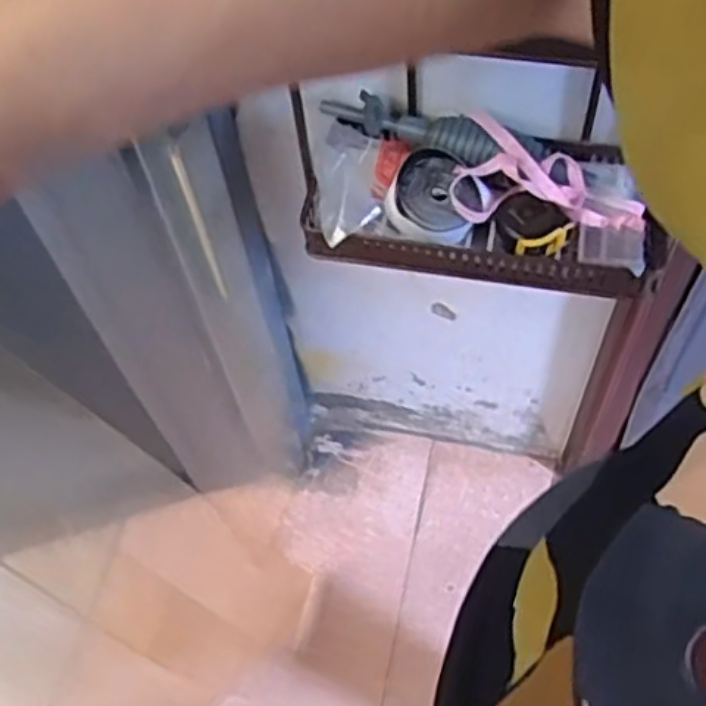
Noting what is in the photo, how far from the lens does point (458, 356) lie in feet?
4.177

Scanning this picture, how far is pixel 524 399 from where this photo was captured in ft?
4.396

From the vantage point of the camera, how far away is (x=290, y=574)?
56.72 inches

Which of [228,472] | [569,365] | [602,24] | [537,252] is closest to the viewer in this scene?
[602,24]

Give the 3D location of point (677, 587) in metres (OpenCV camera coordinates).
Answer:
(0.098, 0.069, 0.249)

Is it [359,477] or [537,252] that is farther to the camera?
[359,477]

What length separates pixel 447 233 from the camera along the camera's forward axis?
77.5 centimetres

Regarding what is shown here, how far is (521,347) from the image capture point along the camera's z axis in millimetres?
1200

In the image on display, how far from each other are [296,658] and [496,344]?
0.600 meters

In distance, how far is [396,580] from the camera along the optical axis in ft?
4.700

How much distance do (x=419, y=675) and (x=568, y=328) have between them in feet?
2.021

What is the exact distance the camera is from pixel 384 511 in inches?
58.28

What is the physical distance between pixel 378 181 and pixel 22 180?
1.891ft

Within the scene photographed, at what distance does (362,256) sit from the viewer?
80.0 cm

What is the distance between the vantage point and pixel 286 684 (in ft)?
4.470

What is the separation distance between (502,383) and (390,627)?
0.440m

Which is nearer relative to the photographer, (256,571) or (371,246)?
(371,246)

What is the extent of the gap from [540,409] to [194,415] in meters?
0.552

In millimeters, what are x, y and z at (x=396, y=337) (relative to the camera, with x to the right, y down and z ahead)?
(70, -27, 1261)

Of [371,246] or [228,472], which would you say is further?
[228,472]

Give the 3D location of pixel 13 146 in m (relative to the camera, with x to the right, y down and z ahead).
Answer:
(-0.098, -0.061, 0.242)

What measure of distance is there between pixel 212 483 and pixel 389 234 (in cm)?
74.1

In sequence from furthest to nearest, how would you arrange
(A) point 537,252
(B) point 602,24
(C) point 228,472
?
(C) point 228,472, (A) point 537,252, (B) point 602,24
